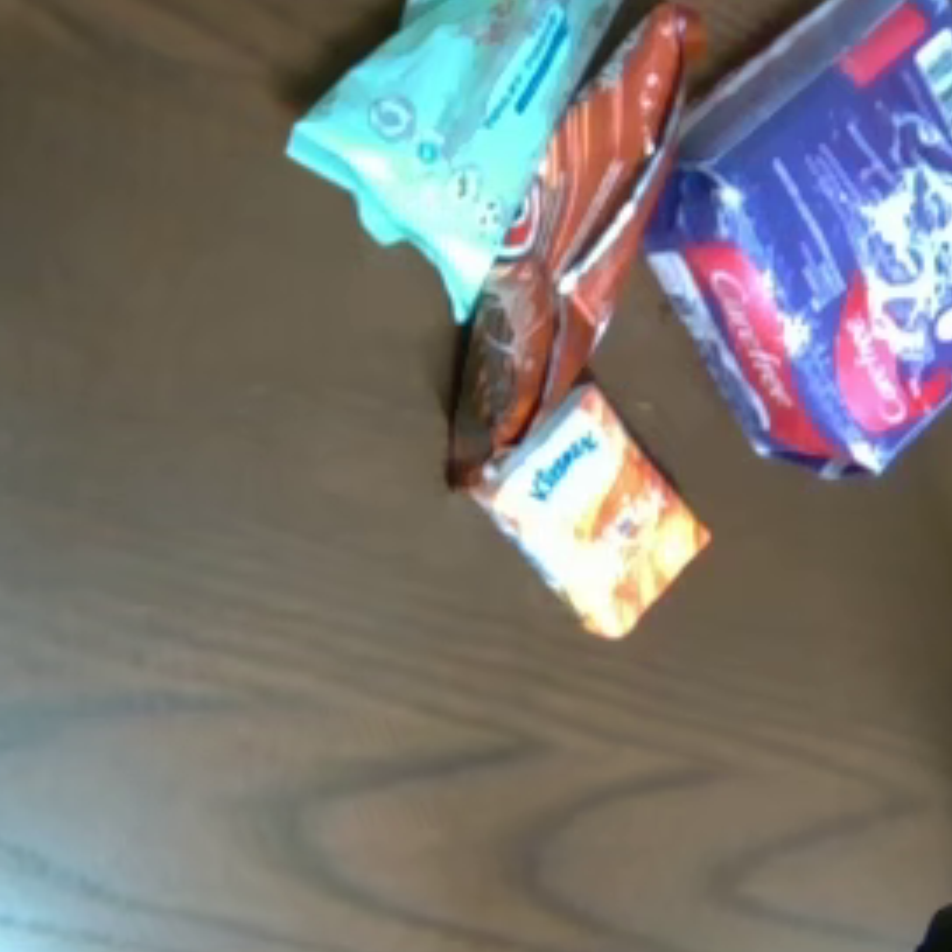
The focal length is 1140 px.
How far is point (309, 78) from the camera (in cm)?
35.2
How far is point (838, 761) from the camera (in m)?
0.47
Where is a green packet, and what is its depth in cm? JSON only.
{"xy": [432, 124], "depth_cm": 33.1}
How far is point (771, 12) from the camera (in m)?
0.41
